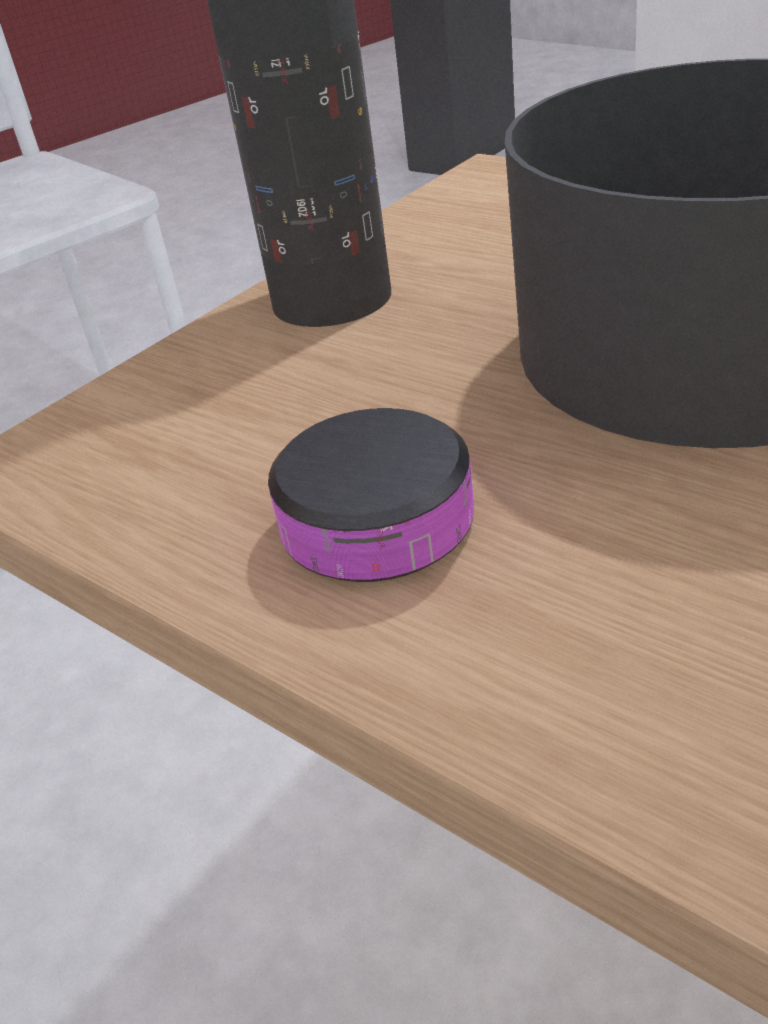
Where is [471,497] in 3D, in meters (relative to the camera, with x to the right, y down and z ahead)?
(0.037, -0.006, 0.406)

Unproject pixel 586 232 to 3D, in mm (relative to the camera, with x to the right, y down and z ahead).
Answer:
(85, -117, 406)

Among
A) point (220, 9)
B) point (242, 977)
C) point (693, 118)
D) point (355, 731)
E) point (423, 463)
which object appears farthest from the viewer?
point (242, 977)

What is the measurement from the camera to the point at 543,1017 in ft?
2.880

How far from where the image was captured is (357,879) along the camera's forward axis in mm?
1010

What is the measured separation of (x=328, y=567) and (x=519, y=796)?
12.6 cm

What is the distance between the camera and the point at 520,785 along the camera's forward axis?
0.309 m

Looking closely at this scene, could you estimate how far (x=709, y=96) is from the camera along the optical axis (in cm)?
52.6

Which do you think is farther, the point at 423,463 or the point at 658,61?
the point at 658,61

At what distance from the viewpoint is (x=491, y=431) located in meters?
0.471

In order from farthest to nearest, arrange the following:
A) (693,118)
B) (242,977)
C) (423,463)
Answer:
(242,977) > (693,118) > (423,463)

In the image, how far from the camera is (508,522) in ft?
1.360

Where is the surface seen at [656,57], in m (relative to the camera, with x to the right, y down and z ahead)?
(0.271, -0.453, 0.967)

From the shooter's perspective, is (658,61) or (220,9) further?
(658,61)

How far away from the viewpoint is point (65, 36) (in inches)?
127.73

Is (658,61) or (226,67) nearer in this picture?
(226,67)

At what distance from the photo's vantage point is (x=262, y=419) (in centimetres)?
50.7

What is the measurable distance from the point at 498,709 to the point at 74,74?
3.534 meters

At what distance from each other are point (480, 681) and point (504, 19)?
264.7 cm

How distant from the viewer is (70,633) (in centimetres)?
137.0

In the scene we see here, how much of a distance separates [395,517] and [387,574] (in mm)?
27

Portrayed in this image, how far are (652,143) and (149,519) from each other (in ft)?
1.131

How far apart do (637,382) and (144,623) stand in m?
0.238
